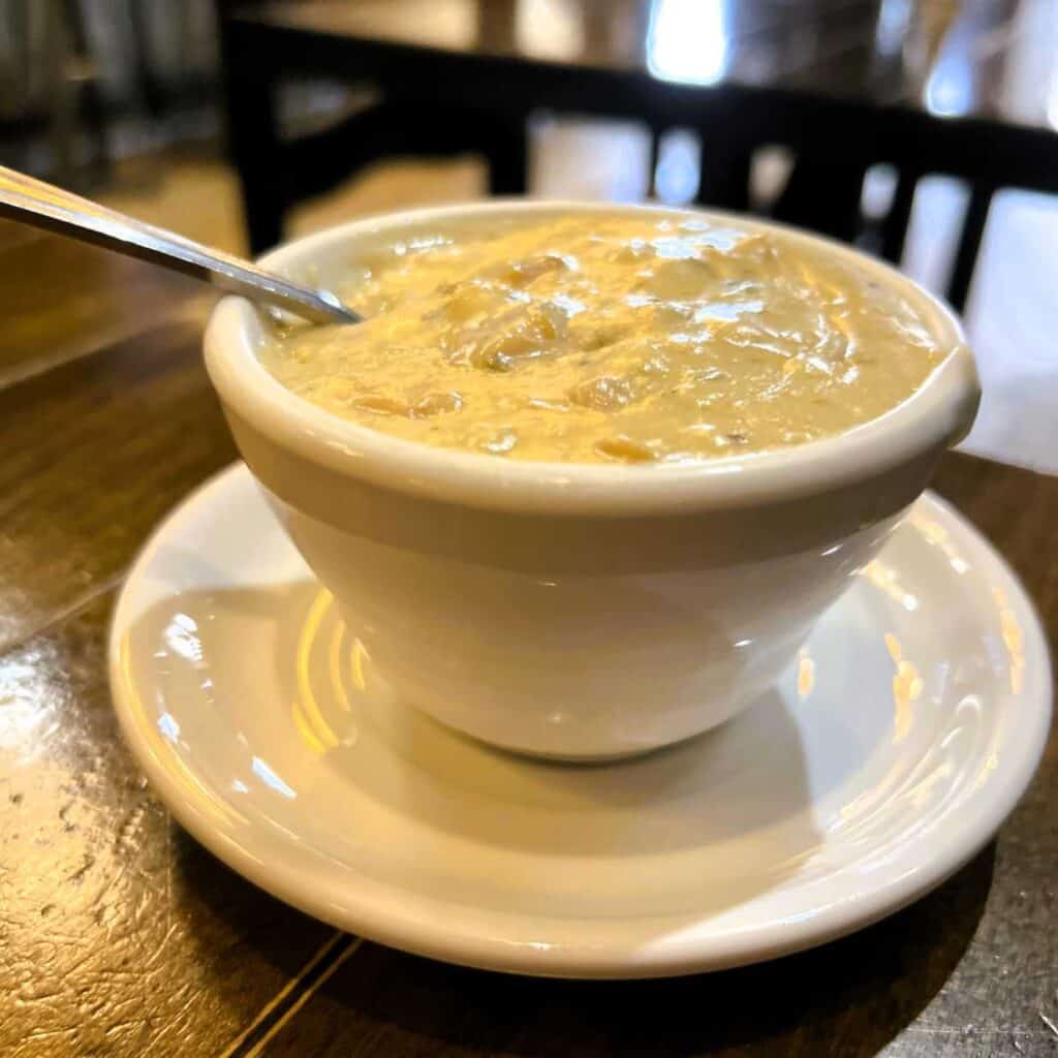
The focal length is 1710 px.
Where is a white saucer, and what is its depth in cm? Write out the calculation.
Position in the image: (580, 833)
Opposite edges: (129, 744), (1024, 782)
Apparent size = sqrt((1024 - 129)^2 + (782 - 744)^2) = 896 px
Real size: about 14.1 cm
Distance = focal length * real size / apparent size = 1710 * 14.1 / 896 = 26.9 cm
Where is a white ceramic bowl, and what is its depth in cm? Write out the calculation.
Position in the image: (576, 539)
Opposite edges: (269, 497), (862, 566)
Apparent size = sqrt((862 - 269)^2 + (566 - 497)^2) = 597 px
Real size: about 8.4 cm
Distance = focal length * real size / apparent size = 1710 * 8.4 / 597 = 24.1 cm
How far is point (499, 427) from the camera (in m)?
0.248
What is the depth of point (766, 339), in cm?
27.1
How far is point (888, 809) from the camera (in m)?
0.262
